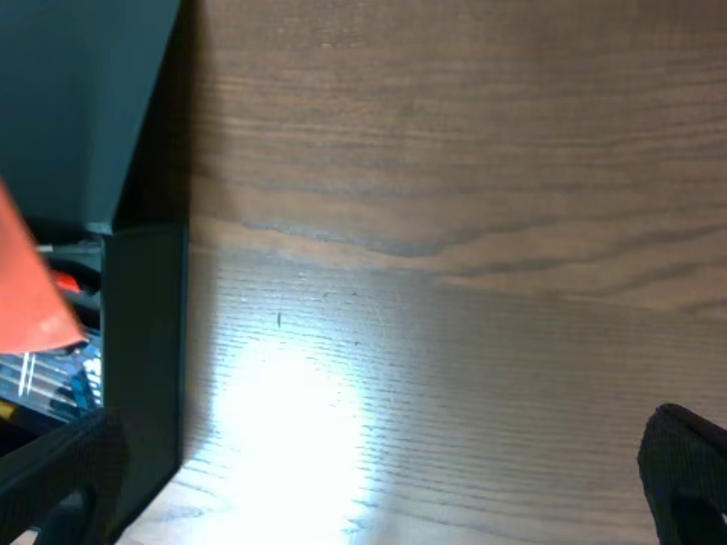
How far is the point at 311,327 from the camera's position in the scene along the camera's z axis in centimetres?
32.1

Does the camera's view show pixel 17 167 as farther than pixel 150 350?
No

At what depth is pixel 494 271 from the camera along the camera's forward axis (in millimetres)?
298

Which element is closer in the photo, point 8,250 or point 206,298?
point 8,250

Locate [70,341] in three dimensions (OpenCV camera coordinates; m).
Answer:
(-0.146, 0.034, 0.241)

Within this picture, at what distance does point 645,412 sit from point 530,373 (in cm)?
7.1

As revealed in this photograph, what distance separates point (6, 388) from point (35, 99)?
21.3cm

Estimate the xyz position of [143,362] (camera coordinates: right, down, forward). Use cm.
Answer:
(-13.2, 5.4, 29.3)

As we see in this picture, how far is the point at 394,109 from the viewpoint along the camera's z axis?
29.0 cm

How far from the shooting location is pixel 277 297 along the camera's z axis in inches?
12.65

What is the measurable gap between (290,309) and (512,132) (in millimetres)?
174

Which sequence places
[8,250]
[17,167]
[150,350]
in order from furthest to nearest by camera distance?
[150,350] → [17,167] → [8,250]

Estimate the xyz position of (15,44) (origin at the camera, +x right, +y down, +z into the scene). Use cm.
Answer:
(-20.4, -13.4, 28.2)

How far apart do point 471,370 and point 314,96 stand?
19.5 centimetres

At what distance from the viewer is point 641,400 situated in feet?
0.976

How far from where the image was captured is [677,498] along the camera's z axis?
72 millimetres

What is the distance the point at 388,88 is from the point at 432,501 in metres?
0.267

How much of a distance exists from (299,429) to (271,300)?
9.1 cm

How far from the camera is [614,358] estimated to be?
29.6cm

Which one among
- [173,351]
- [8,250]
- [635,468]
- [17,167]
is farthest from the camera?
[173,351]

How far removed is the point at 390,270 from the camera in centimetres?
30.7

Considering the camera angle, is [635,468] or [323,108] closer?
[635,468]

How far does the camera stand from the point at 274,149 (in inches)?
12.01
